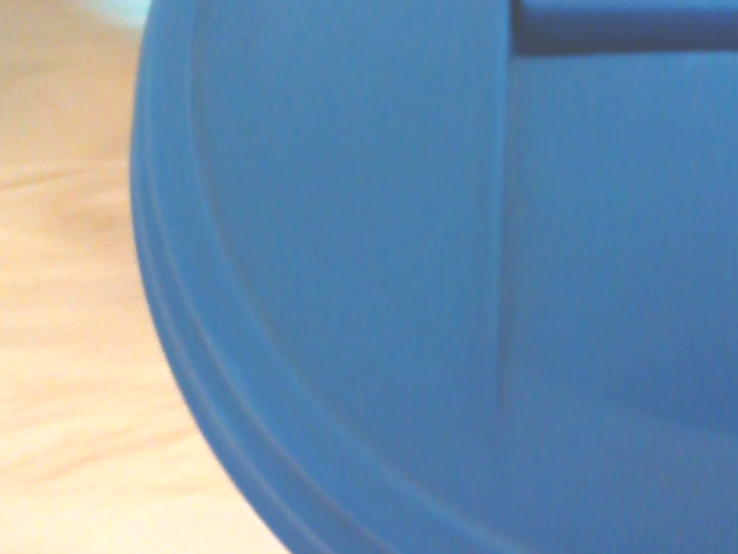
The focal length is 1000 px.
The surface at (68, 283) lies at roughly 44.7 cm from the camera.
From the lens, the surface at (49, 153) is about 47.1 cm away.
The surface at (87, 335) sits 43.8 cm from the camera.
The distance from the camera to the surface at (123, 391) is 42.7 cm.
